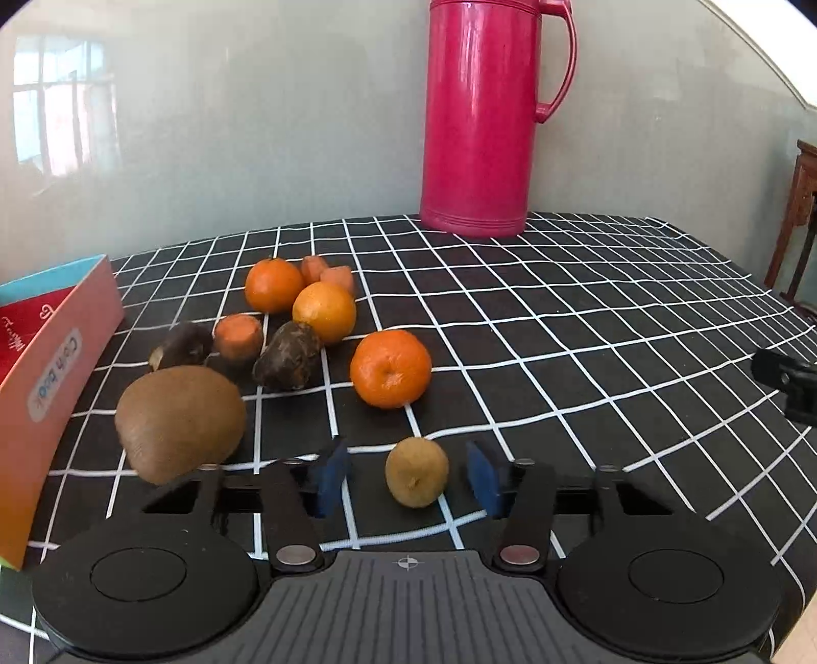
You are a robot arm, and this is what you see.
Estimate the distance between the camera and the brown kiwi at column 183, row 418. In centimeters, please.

about 13 cm

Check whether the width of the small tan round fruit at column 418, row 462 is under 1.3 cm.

no

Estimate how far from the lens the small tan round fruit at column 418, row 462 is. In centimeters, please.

about 14 cm

